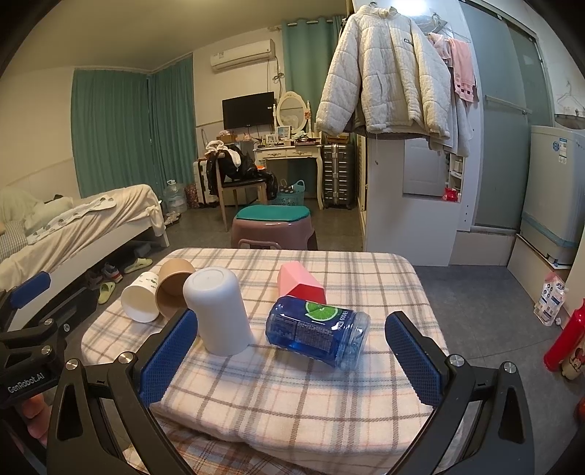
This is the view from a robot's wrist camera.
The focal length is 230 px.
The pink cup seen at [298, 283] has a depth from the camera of 28.7 centimetres.
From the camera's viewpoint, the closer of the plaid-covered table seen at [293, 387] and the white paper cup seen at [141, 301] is the plaid-covered table.
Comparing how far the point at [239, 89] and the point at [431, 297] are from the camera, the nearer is the point at [431, 297].
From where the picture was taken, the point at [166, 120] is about 286.0 centimetres away.
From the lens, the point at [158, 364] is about 6.5 centimetres away.
